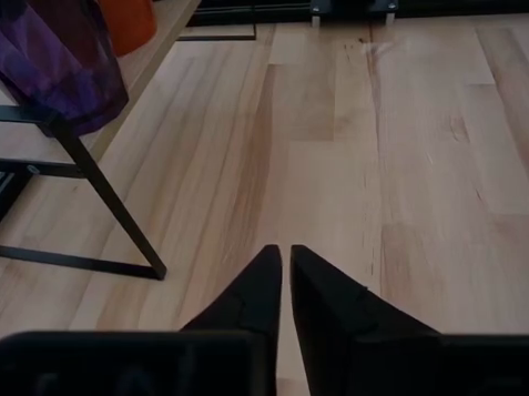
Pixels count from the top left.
**Question:** Please say if the purple tumbler is on the left or right of the tool.
**Answer:** left

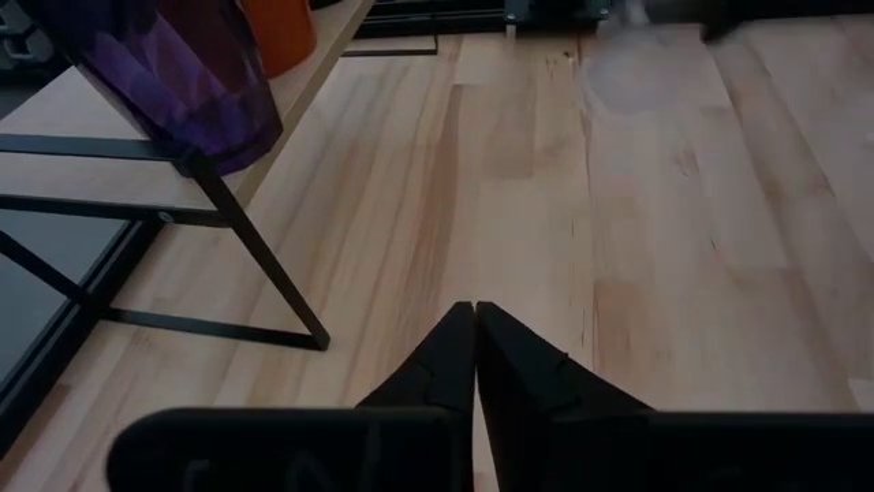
**Question:** Please say if the purple tumbler is on the left or right of the tool.
**Answer:** left

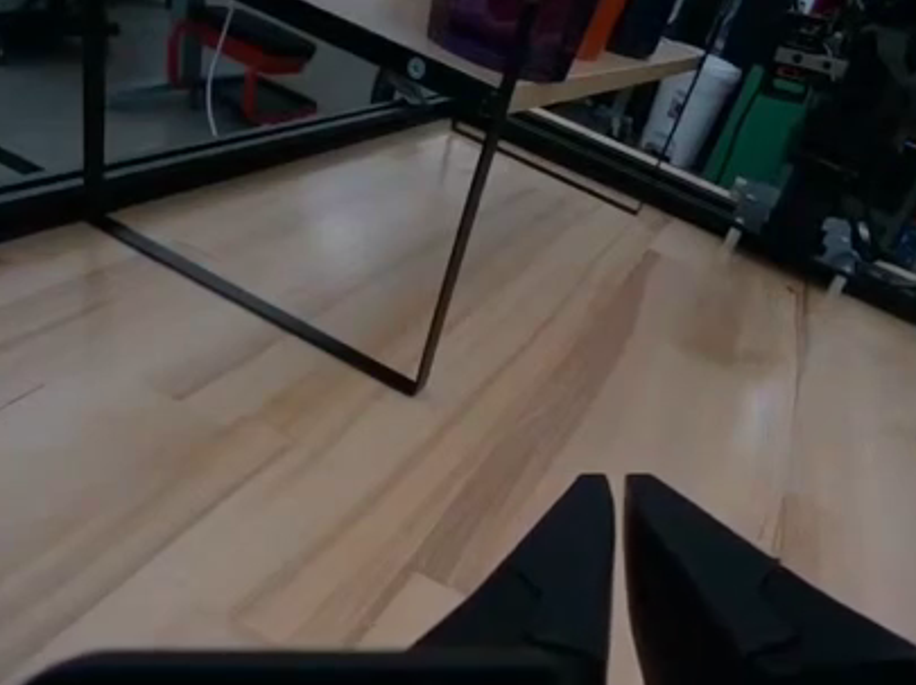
**Question:** Please say if the purple tumbler is on the left or right of the tool.
**Answer:** left

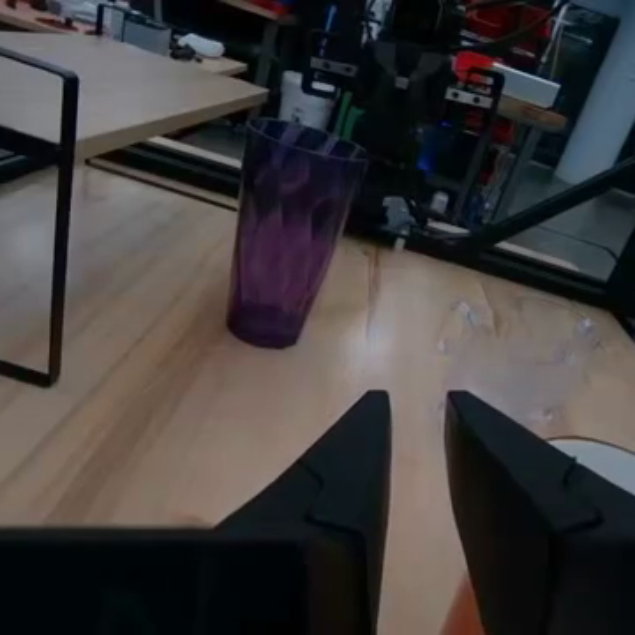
**Question:** Please say if the purple tumbler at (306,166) is on the left or right of the tool.
**Answer:** left

